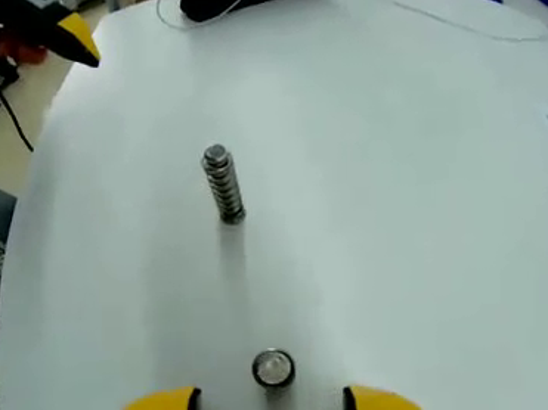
**Question:** What's the range from the camera to pixel [432, 101]?
A: 260 millimeters
B: 143 millimeters
**Answer:** A

**Question:** What distance separates pixel [322, 46] from the camera?
A: 315 millimeters
B: 472 millimeters
**Answer:** A

**Question:** From pixel [25, 195], how far is pixel [330, 96]?
A: 1343 millimeters
B: 627 millimeters
C: 137 millimeters
D: 293 millimeters
**Answer:** D

**Question:** how about pixel [25, 195], is it farther than 100 millimeters from the camera
A: No
B: Yes
**Answer:** B

**Question:** How far is pixel [302, 84] from where the picture was taken?
A: 132 millimeters
B: 272 millimeters
**Answer:** B

**Question:** Any idea how far pixel [325, 83] is from pixel [432, 101]?
A: 104 millimeters
B: 220 millimeters
**Answer:** A

